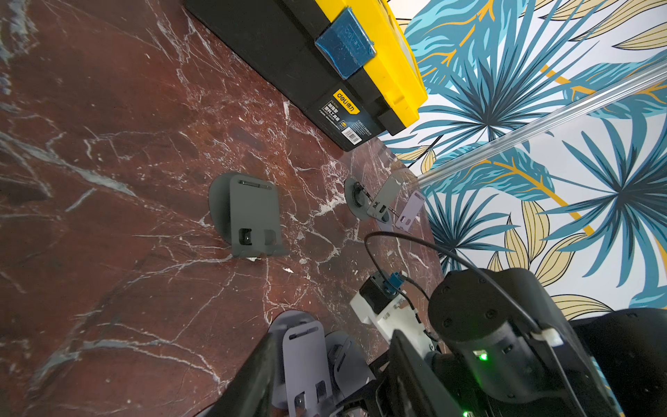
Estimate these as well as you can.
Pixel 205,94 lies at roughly 27.2 centimeters from the camera.
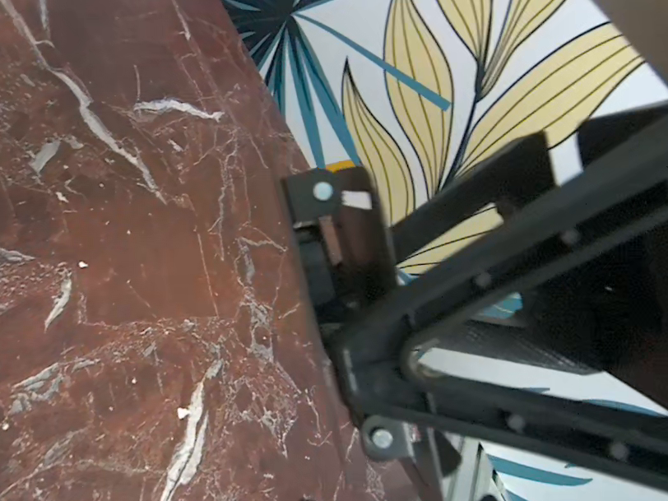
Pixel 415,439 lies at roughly 13.4 centimeters from the camera.
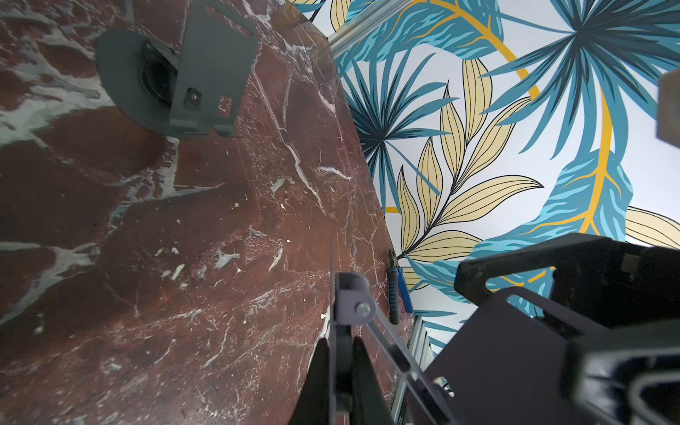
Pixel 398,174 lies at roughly 63.2 centimeters from the camera.
